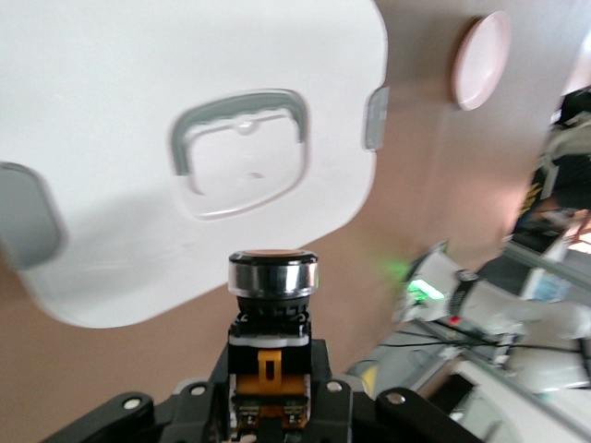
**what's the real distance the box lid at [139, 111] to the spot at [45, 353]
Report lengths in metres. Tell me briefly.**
~0.342 m

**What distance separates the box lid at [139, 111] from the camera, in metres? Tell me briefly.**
Roughly 0.224 m.

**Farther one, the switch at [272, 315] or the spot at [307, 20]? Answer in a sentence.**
It would be the spot at [307, 20].

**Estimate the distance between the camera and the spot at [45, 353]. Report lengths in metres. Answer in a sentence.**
I'd estimate 0.406 m.

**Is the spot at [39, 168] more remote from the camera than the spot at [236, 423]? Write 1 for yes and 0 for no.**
1

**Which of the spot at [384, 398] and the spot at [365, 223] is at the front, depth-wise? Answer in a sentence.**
The spot at [384, 398] is in front.

